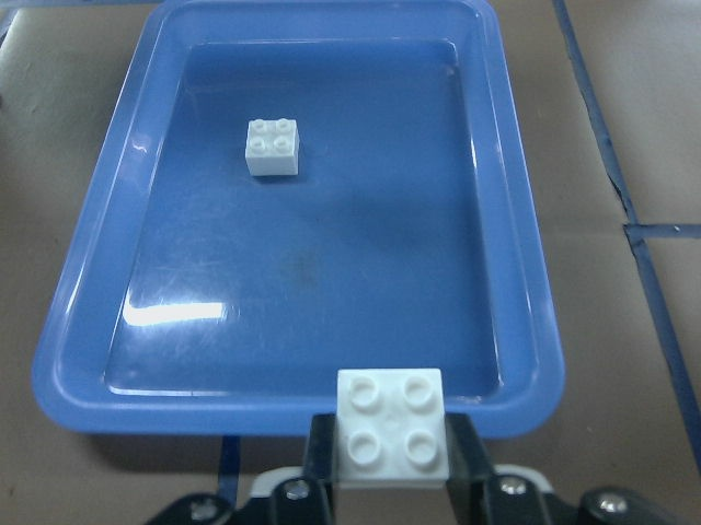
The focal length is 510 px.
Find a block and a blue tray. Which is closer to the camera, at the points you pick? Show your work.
Block: at (274, 139), depth ≈ 33.0 cm
Blue tray: at (220, 290), depth ≈ 29.8 cm
Depths: 29.8 < 33.0
Closer to the camera: blue tray
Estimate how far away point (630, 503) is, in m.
0.105
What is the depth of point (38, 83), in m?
0.398
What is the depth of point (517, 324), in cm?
26.7
